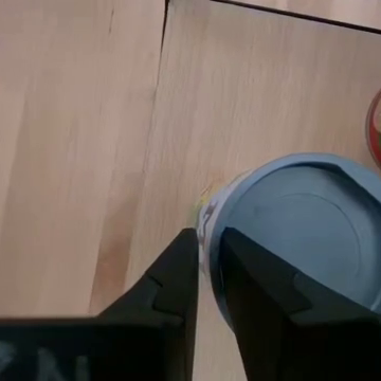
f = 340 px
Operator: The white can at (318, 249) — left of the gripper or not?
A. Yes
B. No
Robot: B
